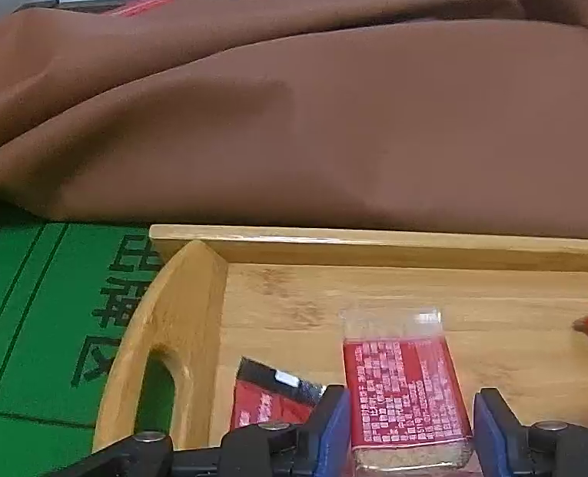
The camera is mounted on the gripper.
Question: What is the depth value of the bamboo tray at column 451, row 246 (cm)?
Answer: 29.5 centimetres

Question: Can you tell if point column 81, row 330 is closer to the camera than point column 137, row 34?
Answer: yep

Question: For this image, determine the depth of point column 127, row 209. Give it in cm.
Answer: 32.9 centimetres

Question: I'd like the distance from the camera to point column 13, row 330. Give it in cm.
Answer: 28.0 centimetres

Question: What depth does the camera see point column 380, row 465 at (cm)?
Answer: 14.2 centimetres

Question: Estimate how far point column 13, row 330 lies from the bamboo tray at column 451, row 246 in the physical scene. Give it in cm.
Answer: 24.0 centimetres

